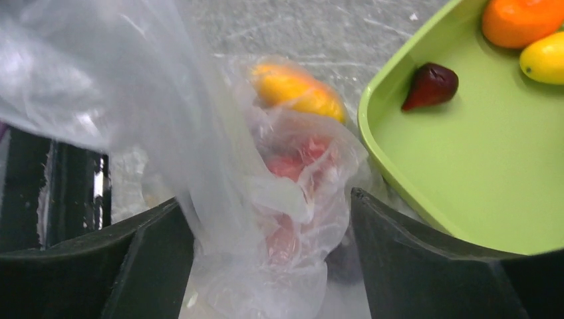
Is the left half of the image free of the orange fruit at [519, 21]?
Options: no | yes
yes
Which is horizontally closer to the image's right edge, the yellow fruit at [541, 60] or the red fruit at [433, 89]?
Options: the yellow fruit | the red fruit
the yellow fruit
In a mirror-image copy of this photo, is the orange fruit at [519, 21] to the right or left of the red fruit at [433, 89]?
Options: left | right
left
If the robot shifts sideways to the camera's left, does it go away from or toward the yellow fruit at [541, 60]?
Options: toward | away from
away from
